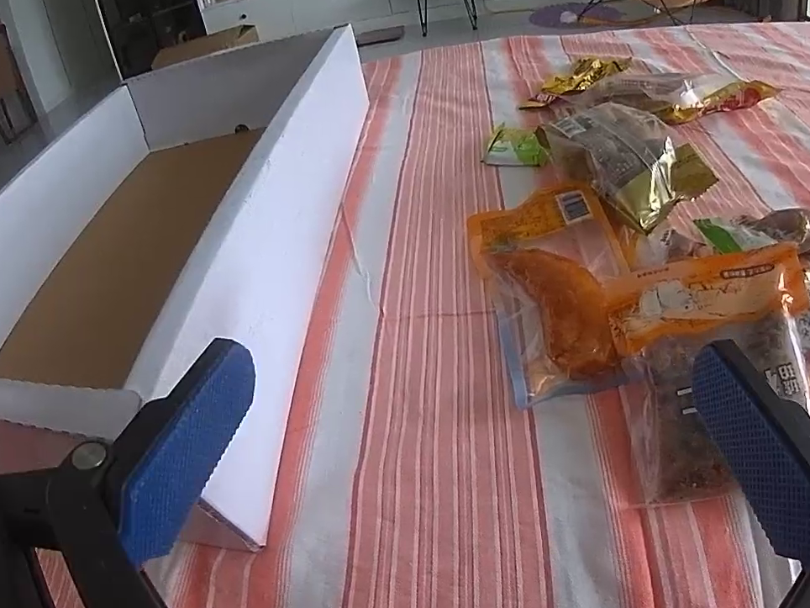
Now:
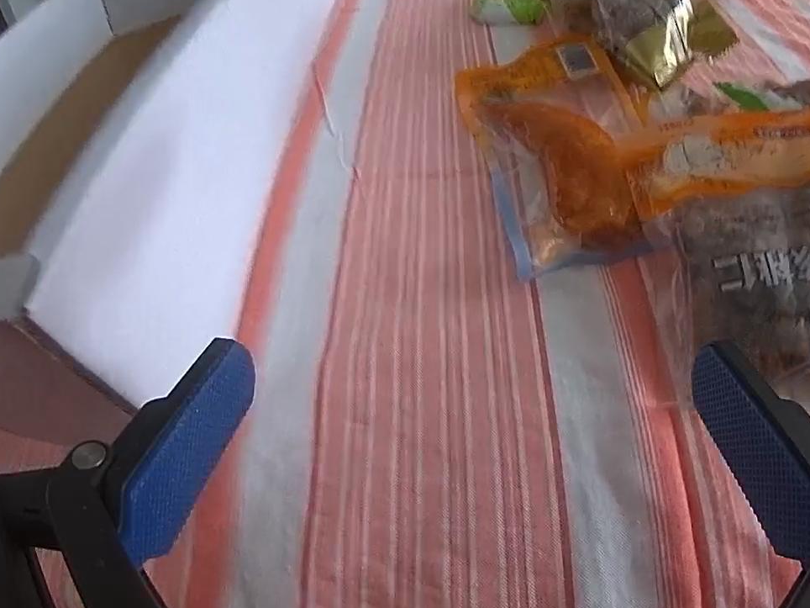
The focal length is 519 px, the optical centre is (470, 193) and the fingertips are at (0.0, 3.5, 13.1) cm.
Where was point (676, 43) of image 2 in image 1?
[660, 188]
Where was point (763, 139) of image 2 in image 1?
[728, 279]
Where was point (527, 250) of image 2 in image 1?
[524, 384]
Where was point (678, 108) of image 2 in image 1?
[661, 249]
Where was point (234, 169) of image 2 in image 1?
[280, 309]
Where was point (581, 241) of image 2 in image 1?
[569, 376]
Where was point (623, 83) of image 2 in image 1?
[614, 228]
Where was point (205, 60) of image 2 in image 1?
[256, 216]
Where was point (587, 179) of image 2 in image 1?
[576, 322]
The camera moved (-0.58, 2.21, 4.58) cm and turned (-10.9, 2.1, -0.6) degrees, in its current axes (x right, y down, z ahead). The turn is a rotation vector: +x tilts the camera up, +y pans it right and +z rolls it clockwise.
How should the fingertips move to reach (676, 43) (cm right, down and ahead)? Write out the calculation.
In image 1: (660, 188)
Lens distortion: too large to triangulate
Estimated depth ≈ 26.4 cm
Right of the camera ≈ 11.5 cm
Down from the camera ≈ -8.4 cm
Offset = (right, down, depth) - fingertips = (11.5, -8.4, 26.4) - (0.0, 3.5, 13.1) = (11.5, -11.9, 13.3) cm
Would the fingertips close on that exact spot? no
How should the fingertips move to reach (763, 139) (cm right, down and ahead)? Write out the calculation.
In image 1: (728, 279)
Lens distortion: too large to triangulate
Estimated depth ≈ 19.7 cm
Right of the camera ≈ 12.6 cm
Down from the camera ≈ -2.4 cm
Offset = (right, down, depth) - fingertips = (12.6, -2.4, 19.7) - (0.0, 3.5, 13.1) = (12.6, -5.9, 6.6) cm
Would the fingertips close on that exact spot? no
